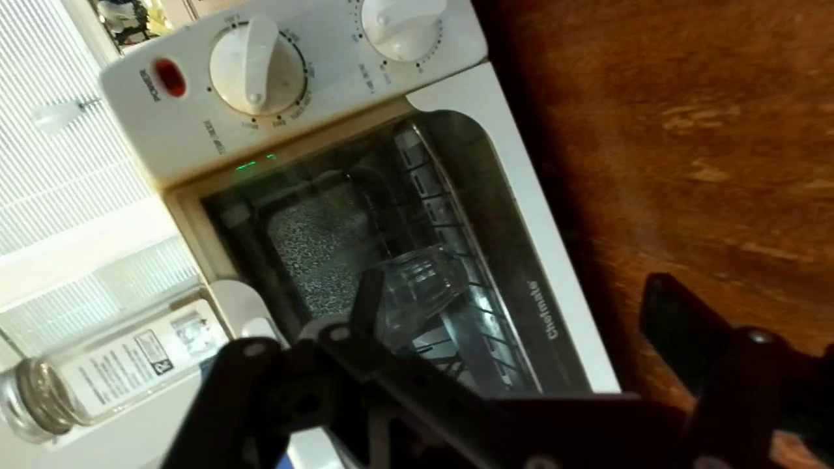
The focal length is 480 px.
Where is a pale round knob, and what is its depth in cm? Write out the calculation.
Location: (256, 66)
Opposite edges: (226, 32), (286, 107)
Span in pixels = sqrt((286 - 226)^2 + (107 - 32)^2) = 96 px
True span ≈ 4.0 cm
Distance from the camera = focal length * true span / span in pixels = 480 * 4.0 / 96 = 20.0 cm
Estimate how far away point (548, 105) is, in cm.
26.7
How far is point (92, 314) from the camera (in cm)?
195.7
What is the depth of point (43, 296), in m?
1.85
